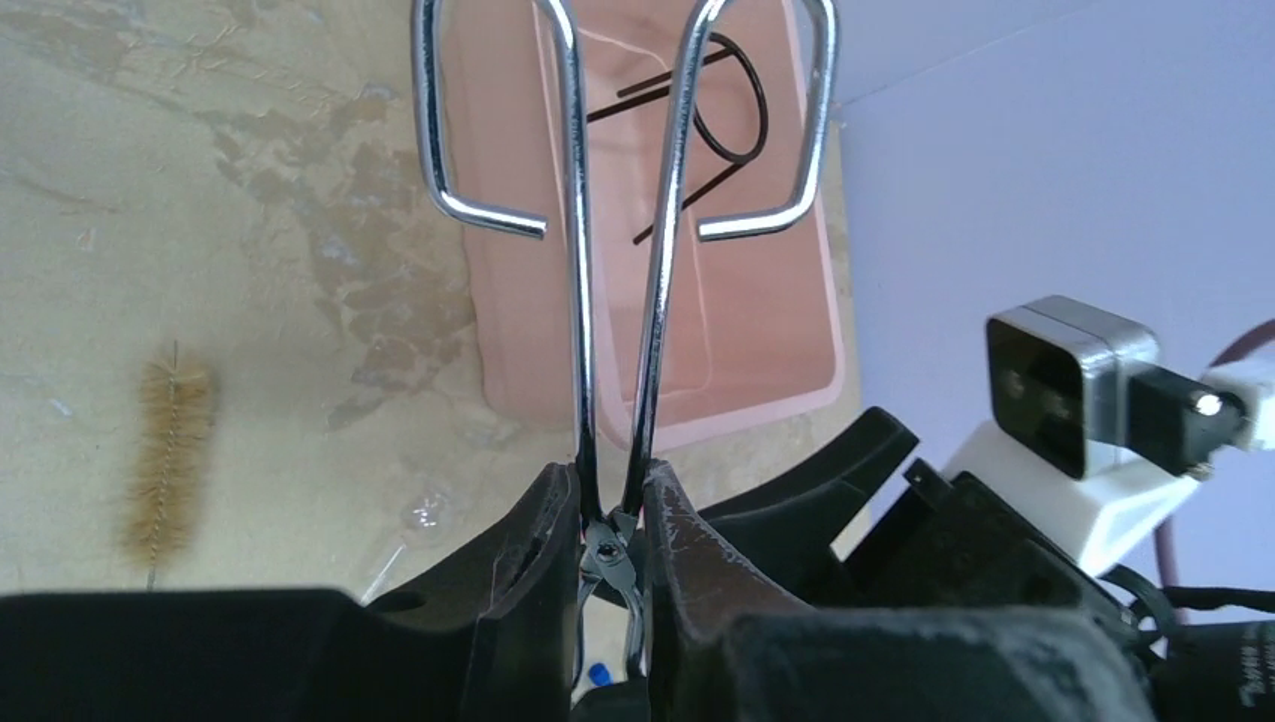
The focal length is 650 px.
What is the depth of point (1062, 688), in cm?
3.0
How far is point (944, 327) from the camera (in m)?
0.692
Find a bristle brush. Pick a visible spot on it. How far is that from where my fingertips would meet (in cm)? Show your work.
Where the fingertips would meet: pixel (613, 476), depth ≈ 14.8 cm
Bristle brush: pixel (166, 474), depth ≈ 29.0 cm
Ahead = object depth − fingertip depth = 29.0 − 14.8 = 14.2 cm
Right of the fingertips ≈ -21.0 cm
Down from the fingertips ≈ 2.4 cm
Total distance = √(ahead² + right² + down²) = √(14.2² + (-21.0)² + 2.4²) = 25.5 cm
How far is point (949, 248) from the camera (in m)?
0.691
